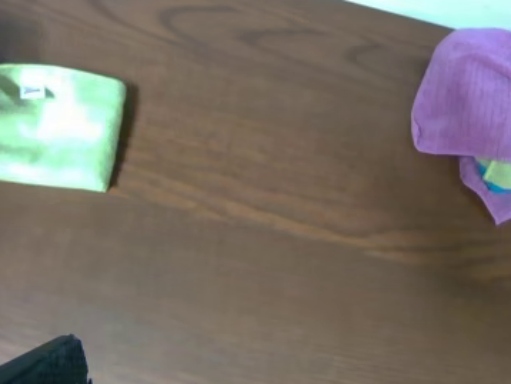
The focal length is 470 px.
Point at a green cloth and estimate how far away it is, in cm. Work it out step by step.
Location: (40, 140)
Edges: (27, 183), (43, 66)
Size in pixels = sqrt((43 - 27)^2 + (183 - 66)^2) = 118 px
True size: about 12.2 cm
Distance = focal length * true size / size in pixels = 470 * 12.2 / 118 = 48.6 cm
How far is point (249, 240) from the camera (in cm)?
48.0
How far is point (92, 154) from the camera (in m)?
0.469
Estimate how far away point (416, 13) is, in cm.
64.9
